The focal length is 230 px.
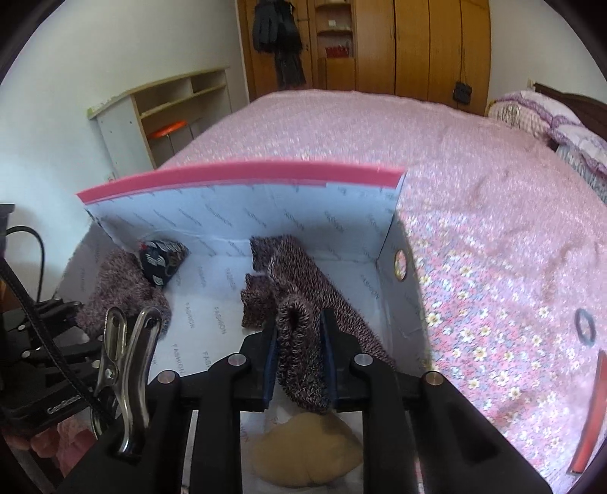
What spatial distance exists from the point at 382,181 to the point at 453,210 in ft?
0.550

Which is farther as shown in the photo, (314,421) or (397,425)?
(314,421)

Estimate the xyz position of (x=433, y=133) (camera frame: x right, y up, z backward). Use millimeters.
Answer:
(314, 294, -450)

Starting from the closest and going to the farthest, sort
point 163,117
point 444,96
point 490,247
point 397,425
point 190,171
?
point 397,425, point 190,171, point 490,247, point 163,117, point 444,96

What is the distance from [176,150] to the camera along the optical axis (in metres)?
1.409

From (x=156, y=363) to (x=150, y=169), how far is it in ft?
4.021

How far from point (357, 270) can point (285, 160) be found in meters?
0.095

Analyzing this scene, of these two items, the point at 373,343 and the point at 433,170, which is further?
the point at 433,170

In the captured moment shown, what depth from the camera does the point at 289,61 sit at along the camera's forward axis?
2.132 metres

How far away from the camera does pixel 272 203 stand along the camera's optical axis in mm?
137

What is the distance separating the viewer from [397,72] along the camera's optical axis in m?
1.700

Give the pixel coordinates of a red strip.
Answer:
(592, 414)

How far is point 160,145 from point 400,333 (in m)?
1.629

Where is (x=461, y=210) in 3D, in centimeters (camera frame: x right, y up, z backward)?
(17.8, 5.0, -22.0)

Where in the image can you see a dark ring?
(584, 326)

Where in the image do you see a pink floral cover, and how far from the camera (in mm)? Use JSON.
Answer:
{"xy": [493, 227], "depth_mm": 203}

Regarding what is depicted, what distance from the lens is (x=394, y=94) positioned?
74.49 inches

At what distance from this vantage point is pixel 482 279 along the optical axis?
0.498 feet

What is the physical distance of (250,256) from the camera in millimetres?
185

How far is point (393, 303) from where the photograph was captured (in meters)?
0.134
